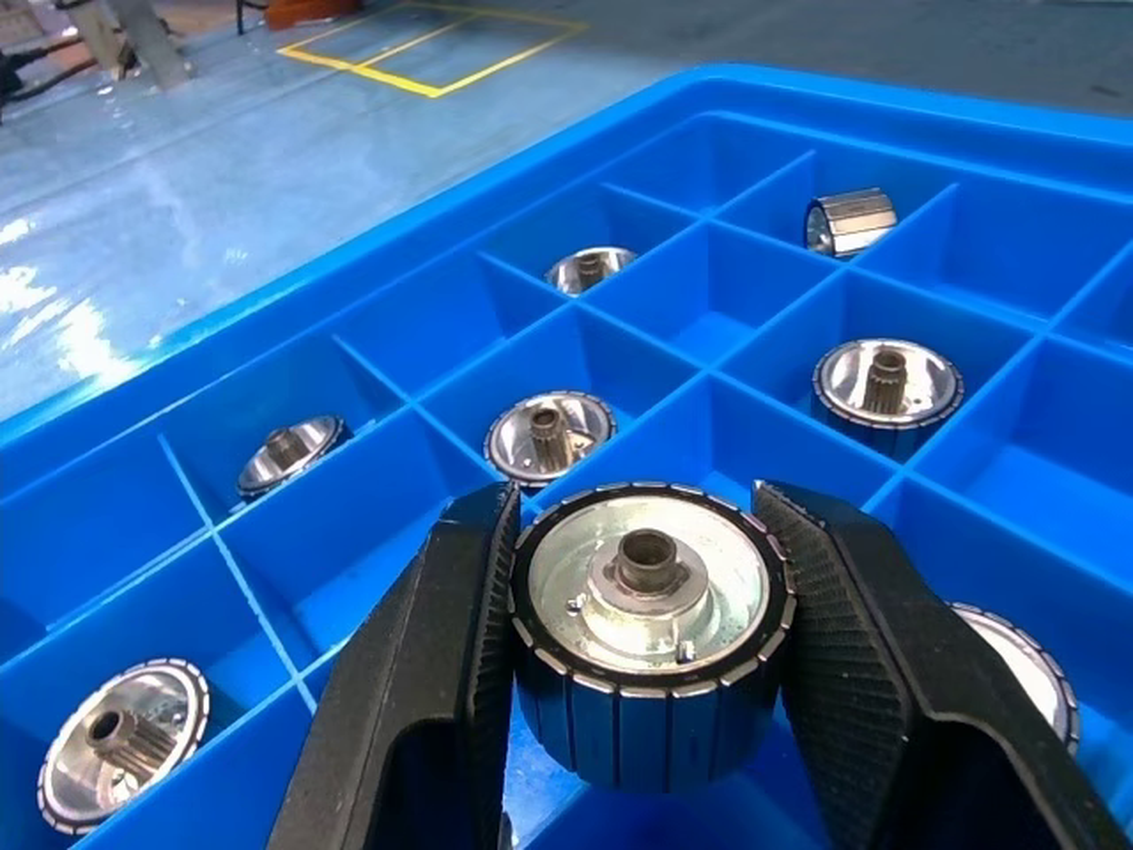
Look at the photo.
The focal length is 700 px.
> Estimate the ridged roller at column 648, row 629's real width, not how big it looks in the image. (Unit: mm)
29mm
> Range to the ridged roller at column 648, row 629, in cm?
8cm
